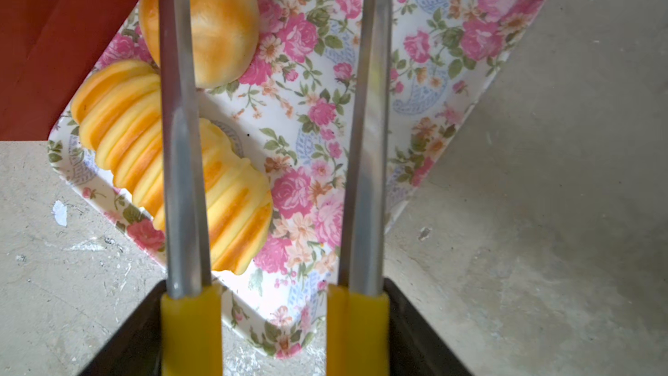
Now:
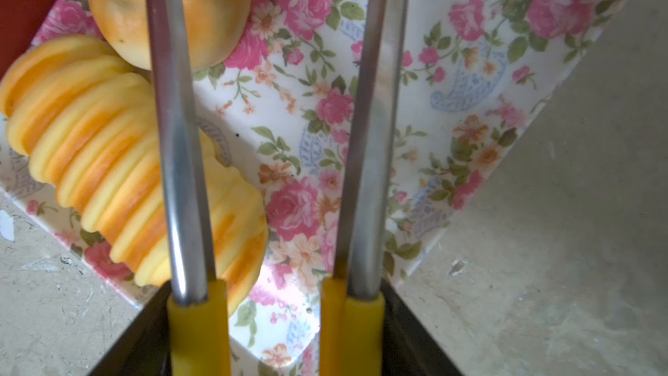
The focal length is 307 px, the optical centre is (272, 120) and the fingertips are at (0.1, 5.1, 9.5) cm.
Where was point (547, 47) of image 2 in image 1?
[476, 66]
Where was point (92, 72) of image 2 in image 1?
[144, 85]
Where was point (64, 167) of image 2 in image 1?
[123, 153]
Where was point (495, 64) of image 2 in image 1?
[440, 79]
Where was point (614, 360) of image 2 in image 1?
[553, 306]
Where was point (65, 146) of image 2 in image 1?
[125, 137]
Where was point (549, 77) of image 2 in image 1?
[476, 87]
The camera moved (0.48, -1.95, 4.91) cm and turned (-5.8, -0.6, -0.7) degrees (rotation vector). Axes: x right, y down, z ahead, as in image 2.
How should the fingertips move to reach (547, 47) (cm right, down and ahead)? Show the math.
Same point in image 1: (476, 66)
Lens distortion: small
Without the rotation = (476, 66) rotated by (5.8, 0.6, 0.7) degrees = (486, 35)
Disparity in x = 486 − 547 = -61 px
Pixels from centre = 486 − 272 = 214 px
Depth = (focal length × move right − pixels from centre × move ahead) ÷ disparity = (307 × 0.48 − 214 × 4.91) ÷ (-61) = (147.36 − 1050.74) ÷ (-61) = -903.38 ÷ (-61) = 14.8 cm
Right of the camera ≈ 13.3 cm
Down from the camera ≈ -3.3 cm
From the fingertips = (right, down, depth) − fingertips = (13.3, -3.3, 14.8) − (0.1, 5.1, 9.5) = (13.2, -8.4, 5.3) cm
Between the fingers? no
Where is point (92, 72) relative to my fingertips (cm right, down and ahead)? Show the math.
Same point in image 1: (144, 85)
Lens distortion: small
Without the rotation = (144, 85) rotated by (5.8, 0.6, 0.7) degrees = (146, 52)
Disparity in x = 146 − 92 = 54 px
Pixels from centre = 146 − 272 = -126 px
Depth = (focal length × move right − pixels from centre × move ahead) ÷ disparity = (307 × 0.48 − (-126) × 4.91) ÷ 54 = (147.36 − (-618.66)) ÷ 54 = 766.02 ÷ 54 = 14.2 cm
Right of the camera = (x − centre x) × depth ÷ focal length = (92 − 272) × 14.2 ÷ 307 = -8.3 cm
Down from the camera = (y − centre y) × depth ÷ focal length = (72 − 120) × 14.2 ÷ 307 = -2.2 cm
From the fingertips = (right, down, depth) − fingertips = (-8.3, -2.2, 14.2) − (0.1, 5.1, 9.5) = (-8.4, -7.3, 4.7) cm
Between the fingers? no
